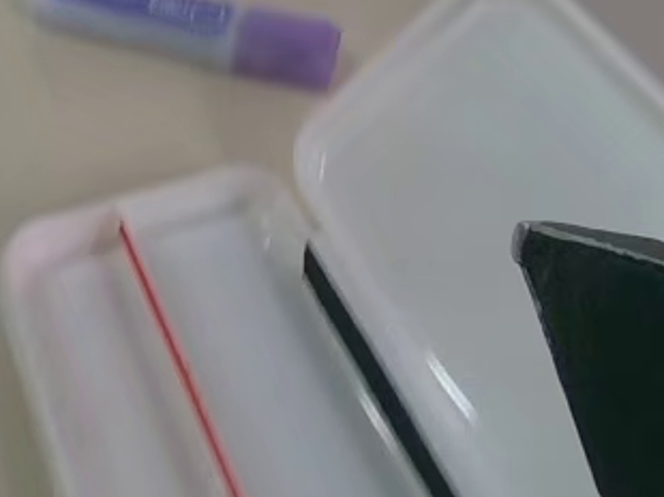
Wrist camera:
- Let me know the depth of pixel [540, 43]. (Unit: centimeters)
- About 22.1 centimeters
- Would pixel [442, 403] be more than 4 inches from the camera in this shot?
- Yes
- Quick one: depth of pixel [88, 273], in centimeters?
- About 23.7 centimeters
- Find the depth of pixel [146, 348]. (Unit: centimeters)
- About 23.0 centimeters
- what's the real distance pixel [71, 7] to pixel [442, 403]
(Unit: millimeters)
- About 179 millimeters
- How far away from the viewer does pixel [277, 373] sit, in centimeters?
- About 23.1 centimeters
